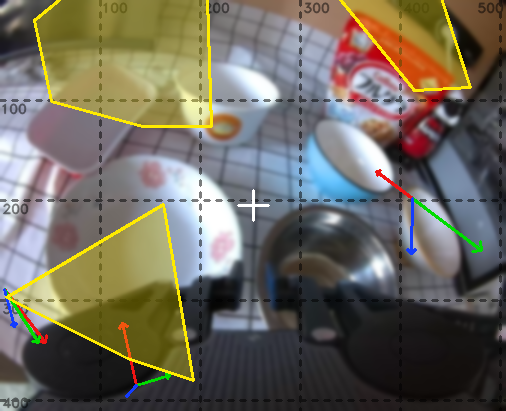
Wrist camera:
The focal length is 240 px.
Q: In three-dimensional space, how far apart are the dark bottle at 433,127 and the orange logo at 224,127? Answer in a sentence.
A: I'd say 422 mm.
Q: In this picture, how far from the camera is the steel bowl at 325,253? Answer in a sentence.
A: The camera is 267 mm from the steel bowl at 325,253.
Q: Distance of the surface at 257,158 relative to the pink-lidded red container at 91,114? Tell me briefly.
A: Roughly 237 mm.
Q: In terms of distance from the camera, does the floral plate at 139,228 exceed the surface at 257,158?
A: Nope.
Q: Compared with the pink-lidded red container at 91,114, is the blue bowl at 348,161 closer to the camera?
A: Nope.
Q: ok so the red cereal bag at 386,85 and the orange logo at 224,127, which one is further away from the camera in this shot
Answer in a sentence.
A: The red cereal bag, it's more distant.
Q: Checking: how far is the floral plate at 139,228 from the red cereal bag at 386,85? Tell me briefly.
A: Close to 451 mm.
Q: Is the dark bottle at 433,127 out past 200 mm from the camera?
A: Yep.
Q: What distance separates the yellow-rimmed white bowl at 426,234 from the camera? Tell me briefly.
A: About 328 mm from the camera.
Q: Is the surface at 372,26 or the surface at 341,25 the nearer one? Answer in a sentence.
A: I'd say the surface at 372,26.
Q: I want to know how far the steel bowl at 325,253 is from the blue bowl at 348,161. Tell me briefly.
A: ~164 mm
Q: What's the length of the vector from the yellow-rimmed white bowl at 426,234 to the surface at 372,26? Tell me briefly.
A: 370 mm or so.
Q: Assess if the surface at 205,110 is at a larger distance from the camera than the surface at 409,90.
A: Nope.
